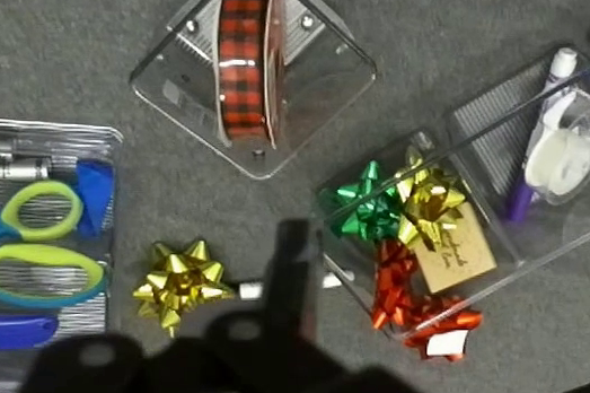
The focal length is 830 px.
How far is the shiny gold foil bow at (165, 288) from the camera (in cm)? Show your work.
Actual size ≈ 6.4 cm
Edge pixels: (140, 306), (210, 259)
Apparent size = sqrt((210 - 140)^2 + (306 - 259)^2) = 84 px
Depth = focal length * actual size / apparent size = 830 * 6.4 / 84 = 63.2 cm
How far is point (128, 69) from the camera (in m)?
0.518
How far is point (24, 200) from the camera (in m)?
0.533
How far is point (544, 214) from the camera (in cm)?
62.8
